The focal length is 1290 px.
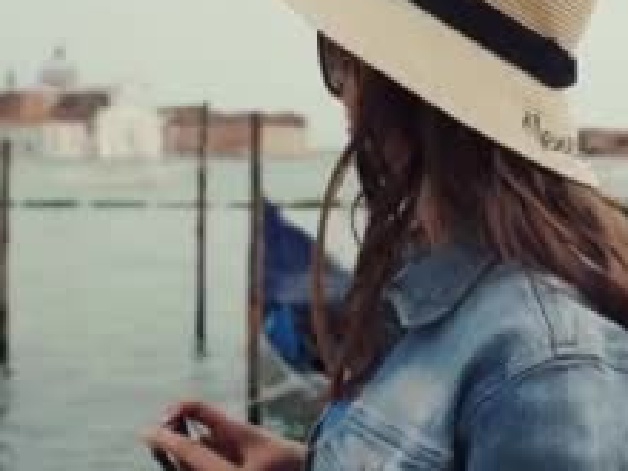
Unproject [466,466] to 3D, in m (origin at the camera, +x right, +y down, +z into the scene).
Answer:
(0.10, 0.16, 0.88)

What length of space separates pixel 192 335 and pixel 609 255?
1650cm

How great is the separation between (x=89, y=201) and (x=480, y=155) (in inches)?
2304

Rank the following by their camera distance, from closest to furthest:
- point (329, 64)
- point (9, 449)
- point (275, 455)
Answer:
1. point (329, 64)
2. point (275, 455)
3. point (9, 449)

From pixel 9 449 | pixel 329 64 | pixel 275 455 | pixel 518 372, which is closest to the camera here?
pixel 518 372

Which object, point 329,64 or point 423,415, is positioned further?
point 329,64

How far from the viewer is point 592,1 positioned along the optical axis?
101cm

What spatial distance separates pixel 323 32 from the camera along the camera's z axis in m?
1.02

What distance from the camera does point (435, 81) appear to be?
3.11ft

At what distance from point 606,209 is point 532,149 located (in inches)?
4.4

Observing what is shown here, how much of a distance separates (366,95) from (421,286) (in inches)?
6.7

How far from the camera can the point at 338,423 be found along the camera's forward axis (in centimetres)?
100

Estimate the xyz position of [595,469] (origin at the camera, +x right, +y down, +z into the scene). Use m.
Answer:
(0.18, 0.15, 0.82)

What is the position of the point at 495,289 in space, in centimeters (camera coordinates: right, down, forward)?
(13, 4, 91)

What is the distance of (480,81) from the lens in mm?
954

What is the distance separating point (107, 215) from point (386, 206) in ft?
162

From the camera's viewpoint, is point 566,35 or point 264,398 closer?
point 566,35

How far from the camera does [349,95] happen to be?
1045mm

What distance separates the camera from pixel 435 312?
3.05ft

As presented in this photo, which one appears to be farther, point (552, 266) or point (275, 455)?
point (275, 455)

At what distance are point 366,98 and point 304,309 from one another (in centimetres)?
1073

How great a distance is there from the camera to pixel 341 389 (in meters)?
1.08

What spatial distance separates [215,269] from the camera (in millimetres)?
28079
